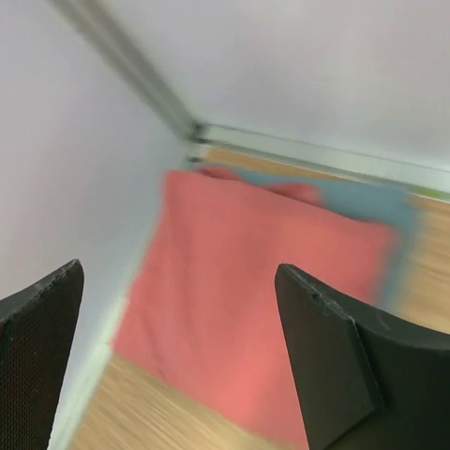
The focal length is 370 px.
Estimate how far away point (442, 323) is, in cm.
31.0
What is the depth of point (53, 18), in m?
0.332
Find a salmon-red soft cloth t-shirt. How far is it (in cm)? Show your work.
Location: (202, 327)
Edges: (195, 400), (296, 184)
Size in pixels = √((296 - 195)² + (400 - 184)²) = 238 px
Actual size ≈ 23.6 cm
Depth = focal length × actual size / size in pixels = 370 × 23.6 / 238 = 36.7 cm
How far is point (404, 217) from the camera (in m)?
0.335
